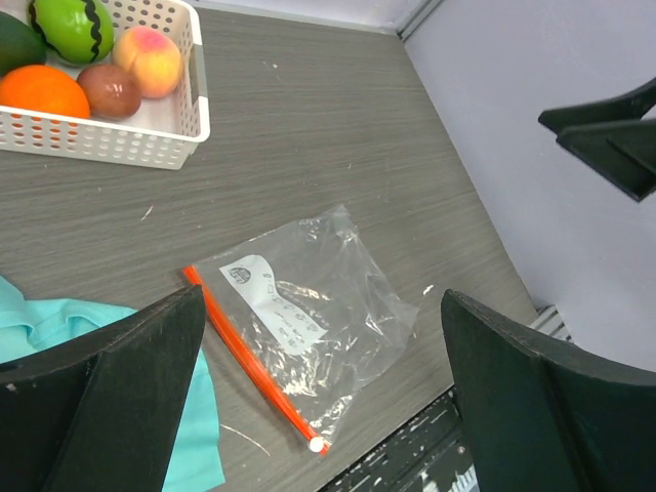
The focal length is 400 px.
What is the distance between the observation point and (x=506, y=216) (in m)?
0.898

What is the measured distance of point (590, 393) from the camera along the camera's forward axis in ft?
0.212

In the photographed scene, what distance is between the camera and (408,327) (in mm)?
619

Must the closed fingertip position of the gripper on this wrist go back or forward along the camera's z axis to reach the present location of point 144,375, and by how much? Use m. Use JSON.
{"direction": "back", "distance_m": 0.051}

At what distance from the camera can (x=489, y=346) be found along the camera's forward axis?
10.4cm

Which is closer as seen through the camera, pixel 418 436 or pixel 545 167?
pixel 418 436

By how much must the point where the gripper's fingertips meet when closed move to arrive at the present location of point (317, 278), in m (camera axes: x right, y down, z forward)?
(-0.013, 0.025, 0.405)

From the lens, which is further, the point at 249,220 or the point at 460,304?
the point at 249,220

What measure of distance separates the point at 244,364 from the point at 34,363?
15.41 inches

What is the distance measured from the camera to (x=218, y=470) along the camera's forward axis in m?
0.410

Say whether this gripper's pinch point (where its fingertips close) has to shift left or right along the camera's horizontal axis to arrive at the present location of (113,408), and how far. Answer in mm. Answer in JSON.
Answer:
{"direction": "left", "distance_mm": 43}

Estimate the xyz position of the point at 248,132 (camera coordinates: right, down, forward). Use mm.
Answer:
(-118, -171, 595)

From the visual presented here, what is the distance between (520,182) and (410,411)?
1.823ft

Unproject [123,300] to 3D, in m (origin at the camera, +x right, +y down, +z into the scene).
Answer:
(-0.218, 0.056, 0.424)

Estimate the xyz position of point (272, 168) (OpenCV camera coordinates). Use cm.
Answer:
(-8.3, -11.7, 59.4)

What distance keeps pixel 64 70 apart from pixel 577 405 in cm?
58.4

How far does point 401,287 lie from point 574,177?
17.10 inches

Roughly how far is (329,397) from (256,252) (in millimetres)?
205

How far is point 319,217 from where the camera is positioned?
0.570 metres

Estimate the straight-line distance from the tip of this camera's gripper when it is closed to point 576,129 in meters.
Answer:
0.288

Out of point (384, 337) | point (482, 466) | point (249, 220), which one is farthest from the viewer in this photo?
point (384, 337)

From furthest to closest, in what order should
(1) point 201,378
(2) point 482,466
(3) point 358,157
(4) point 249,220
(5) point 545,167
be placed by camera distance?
(5) point 545,167
(3) point 358,157
(4) point 249,220
(1) point 201,378
(2) point 482,466

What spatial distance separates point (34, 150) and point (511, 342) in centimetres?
49.6

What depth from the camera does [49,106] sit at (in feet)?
1.277

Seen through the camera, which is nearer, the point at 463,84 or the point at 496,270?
the point at 496,270

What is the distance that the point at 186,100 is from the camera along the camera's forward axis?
0.502 meters

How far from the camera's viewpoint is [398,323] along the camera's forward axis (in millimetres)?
615
